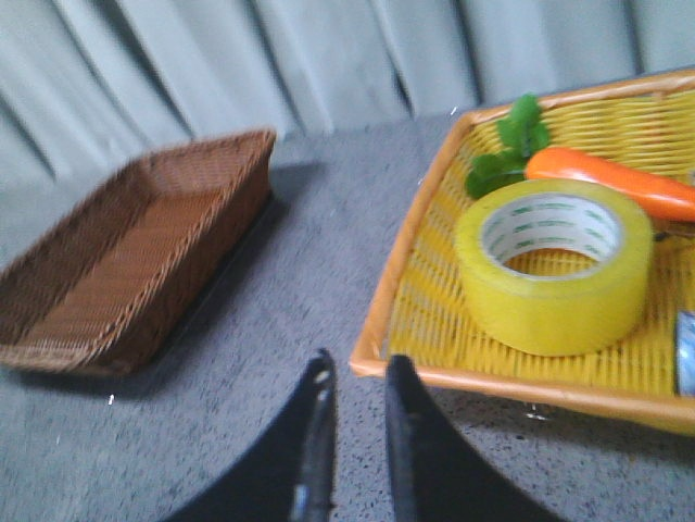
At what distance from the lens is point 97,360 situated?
401 mm

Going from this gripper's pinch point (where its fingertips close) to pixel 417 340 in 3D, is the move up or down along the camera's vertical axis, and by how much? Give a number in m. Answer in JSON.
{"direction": "down", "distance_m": 0.023}

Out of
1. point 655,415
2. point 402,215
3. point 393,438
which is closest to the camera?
point 393,438

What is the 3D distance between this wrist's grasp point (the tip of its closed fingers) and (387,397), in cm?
2.0

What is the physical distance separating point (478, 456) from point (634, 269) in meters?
0.248

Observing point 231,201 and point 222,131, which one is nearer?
point 231,201

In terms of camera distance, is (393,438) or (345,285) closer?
(393,438)

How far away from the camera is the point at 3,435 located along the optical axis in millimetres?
455

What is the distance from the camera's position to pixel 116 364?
426 millimetres

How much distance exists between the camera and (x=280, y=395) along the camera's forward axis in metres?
0.381

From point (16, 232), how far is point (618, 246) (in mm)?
865

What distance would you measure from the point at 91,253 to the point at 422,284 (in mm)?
442

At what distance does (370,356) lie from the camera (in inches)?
11.56

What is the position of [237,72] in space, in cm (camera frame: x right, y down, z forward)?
(-15.2, -23.5, 70.8)

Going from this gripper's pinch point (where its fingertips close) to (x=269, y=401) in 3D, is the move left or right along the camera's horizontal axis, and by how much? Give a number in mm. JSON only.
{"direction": "left", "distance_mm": 59}

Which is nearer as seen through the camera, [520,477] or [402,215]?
[520,477]

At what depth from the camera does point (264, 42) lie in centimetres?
67.8

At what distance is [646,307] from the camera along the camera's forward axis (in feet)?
1.054

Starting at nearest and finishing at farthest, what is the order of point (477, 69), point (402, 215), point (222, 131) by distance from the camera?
point (402, 215) → point (477, 69) → point (222, 131)

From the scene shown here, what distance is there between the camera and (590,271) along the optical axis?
29.0cm

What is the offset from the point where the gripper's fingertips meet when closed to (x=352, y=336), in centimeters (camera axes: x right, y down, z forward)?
(0.0, 3.4, 28.3)

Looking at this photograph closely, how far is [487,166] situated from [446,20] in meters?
0.228

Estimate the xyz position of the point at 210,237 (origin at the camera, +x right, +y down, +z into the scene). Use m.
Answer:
(-0.134, -0.012, 0.503)

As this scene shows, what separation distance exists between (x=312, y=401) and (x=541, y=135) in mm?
399

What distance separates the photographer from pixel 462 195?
42.4 centimetres

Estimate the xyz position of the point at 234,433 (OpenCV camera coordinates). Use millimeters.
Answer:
(-82, 127, 369)

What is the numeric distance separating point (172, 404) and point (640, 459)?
31.8 centimetres
